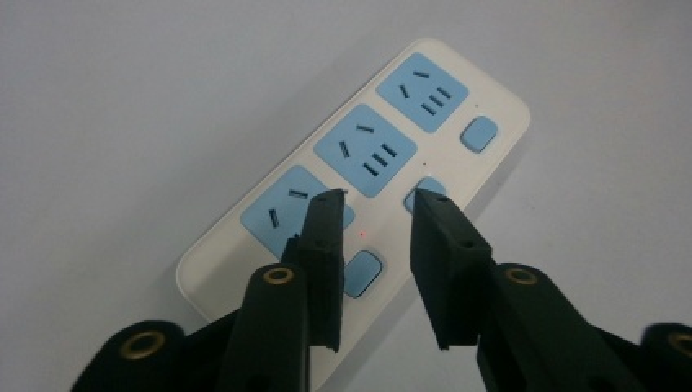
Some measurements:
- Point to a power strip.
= (359, 164)
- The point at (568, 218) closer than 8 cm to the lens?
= No.
